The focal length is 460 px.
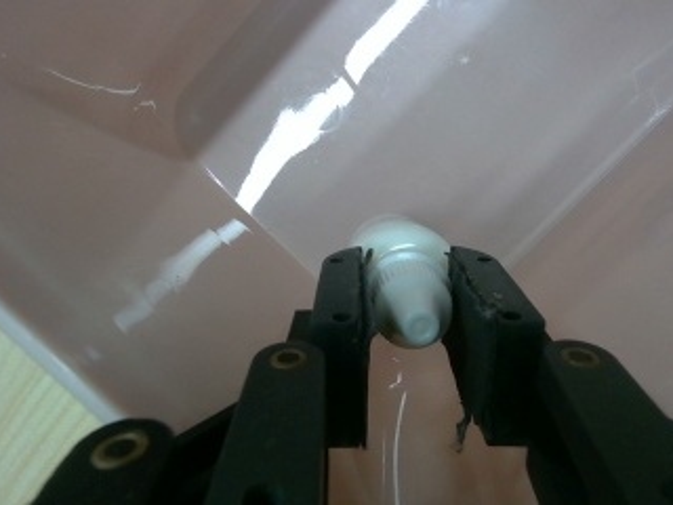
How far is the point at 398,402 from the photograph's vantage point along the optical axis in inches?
7.57

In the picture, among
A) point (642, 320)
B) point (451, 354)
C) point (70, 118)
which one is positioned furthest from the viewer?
point (642, 320)

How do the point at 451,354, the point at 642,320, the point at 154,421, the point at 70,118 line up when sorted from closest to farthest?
the point at 154,421 < the point at 451,354 < the point at 70,118 < the point at 642,320

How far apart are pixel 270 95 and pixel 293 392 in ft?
0.486

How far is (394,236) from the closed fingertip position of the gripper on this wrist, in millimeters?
12

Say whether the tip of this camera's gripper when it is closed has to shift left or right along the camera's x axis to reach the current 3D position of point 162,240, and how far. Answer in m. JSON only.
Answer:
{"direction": "left", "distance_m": 0.062}

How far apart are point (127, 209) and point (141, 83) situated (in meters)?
0.073

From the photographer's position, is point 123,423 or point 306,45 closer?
point 123,423

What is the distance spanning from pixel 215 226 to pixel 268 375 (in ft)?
0.336

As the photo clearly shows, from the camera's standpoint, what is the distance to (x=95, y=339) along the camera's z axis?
7.5 centimetres

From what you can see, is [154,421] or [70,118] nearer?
[154,421]

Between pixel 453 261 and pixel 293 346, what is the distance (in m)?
0.045

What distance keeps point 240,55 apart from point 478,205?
112 millimetres

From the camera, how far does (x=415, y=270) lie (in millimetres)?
97

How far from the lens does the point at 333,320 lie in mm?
76

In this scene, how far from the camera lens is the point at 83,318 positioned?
7.6 centimetres

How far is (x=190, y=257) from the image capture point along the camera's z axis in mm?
126

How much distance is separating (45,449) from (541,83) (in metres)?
0.266

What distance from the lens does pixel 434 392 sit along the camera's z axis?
7.53 inches

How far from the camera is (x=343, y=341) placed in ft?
0.248

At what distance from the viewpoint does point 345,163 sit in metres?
0.184

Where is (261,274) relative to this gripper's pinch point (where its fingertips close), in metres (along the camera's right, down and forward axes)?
(-0.043, 0.000, 0.046)

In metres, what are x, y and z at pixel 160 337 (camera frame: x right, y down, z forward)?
(-0.033, 0.016, 0.088)

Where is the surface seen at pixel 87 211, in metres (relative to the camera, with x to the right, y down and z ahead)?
(-0.054, -0.009, 0.102)

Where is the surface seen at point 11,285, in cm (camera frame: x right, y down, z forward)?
(-4.7, 0.5, 7.0)

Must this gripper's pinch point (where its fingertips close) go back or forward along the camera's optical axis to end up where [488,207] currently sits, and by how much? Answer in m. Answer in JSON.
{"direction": "forward", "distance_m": 0.067}

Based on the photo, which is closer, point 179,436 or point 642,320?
point 179,436
